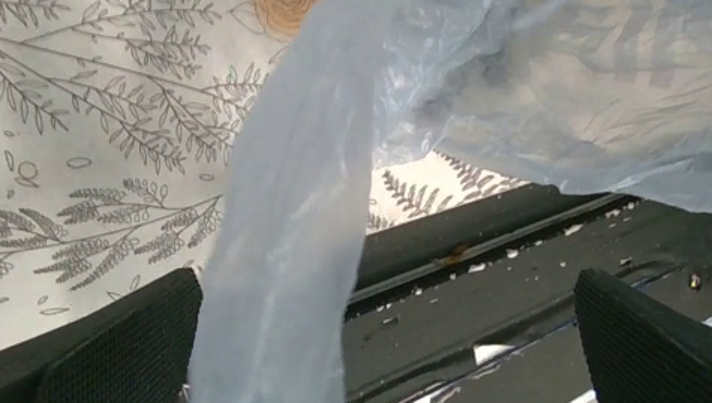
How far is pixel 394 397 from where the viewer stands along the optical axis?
338 mm

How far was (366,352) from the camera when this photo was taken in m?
0.323

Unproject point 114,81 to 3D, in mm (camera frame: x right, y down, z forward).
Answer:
(-87, -43, 238)

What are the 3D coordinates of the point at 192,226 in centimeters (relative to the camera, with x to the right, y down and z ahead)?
(-6.5, 1.0, 26.5)

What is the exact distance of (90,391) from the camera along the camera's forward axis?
0.324 feet

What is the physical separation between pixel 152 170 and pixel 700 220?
1.222 ft

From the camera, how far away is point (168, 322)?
130mm

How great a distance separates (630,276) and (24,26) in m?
0.368

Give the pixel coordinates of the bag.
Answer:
(278, 277)

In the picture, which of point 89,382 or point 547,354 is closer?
point 89,382

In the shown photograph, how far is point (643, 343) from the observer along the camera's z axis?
10.6cm

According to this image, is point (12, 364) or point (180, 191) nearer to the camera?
point (12, 364)

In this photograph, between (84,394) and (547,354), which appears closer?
(84,394)

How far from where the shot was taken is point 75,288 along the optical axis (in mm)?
249

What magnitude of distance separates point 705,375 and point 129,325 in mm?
90

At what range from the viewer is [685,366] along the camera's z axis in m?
0.090

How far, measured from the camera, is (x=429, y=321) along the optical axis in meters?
0.339

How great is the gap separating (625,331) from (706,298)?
41.1cm
